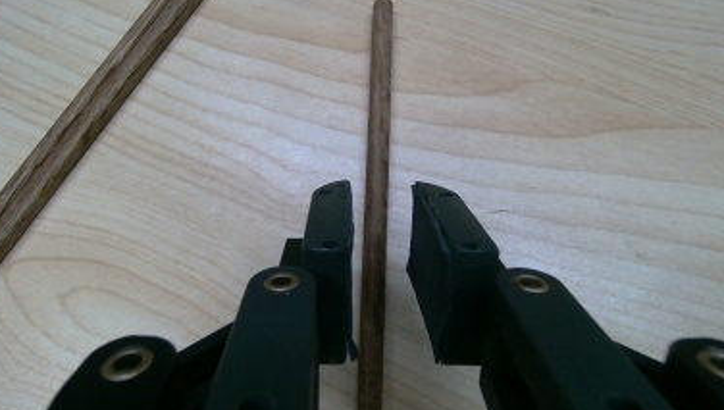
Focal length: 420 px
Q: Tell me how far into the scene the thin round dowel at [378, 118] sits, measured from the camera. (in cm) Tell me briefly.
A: Looks like 14.2 cm.
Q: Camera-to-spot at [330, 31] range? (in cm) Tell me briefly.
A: It's roughly 16.1 cm from the lens.
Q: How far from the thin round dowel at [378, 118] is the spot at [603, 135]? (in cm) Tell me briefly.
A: Somewhere around 7.6 cm.
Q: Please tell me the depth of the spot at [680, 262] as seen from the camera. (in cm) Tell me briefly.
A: 12.6 cm or so.
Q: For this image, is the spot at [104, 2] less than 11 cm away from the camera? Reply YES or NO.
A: NO.
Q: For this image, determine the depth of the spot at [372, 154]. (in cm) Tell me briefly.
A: It's about 13.6 cm away.
